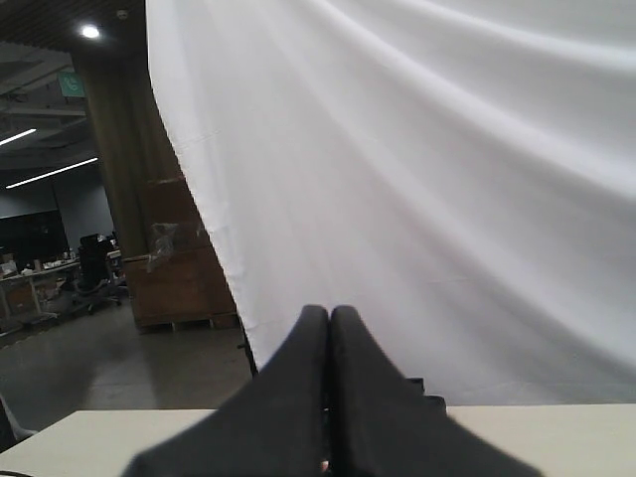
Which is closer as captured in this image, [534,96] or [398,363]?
[534,96]

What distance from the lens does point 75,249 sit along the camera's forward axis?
178.24 inches

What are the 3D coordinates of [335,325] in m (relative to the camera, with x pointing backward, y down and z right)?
(-0.105, 0.023, 0.004)

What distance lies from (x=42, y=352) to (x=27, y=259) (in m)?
1.000

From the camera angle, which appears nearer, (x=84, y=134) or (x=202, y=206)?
(x=202, y=206)

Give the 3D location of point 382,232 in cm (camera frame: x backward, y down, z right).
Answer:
(-80.4, 2.2, 10.7)

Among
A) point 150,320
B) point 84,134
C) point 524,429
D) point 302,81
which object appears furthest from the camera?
point 84,134

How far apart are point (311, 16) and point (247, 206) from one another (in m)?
0.329

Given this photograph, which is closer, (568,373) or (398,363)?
(568,373)

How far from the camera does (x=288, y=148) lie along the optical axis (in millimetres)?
832

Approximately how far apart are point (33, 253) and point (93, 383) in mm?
2050

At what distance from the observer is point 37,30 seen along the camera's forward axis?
10.411 ft

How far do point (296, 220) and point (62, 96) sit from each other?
387.6 centimetres

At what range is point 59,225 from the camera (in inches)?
175.93

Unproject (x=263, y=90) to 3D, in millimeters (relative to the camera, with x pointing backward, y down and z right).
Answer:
(-828, -215, -89)

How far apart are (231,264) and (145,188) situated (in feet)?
9.999

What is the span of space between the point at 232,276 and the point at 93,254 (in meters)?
4.069

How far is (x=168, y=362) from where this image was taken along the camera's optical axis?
9.358 feet

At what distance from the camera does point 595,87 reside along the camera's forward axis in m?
0.607

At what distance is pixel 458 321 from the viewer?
779 mm

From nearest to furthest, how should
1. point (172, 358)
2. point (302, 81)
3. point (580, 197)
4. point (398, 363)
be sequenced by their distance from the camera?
point (580, 197)
point (302, 81)
point (398, 363)
point (172, 358)

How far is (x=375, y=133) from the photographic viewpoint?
0.770 metres

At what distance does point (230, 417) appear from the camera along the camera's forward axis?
0.226 ft
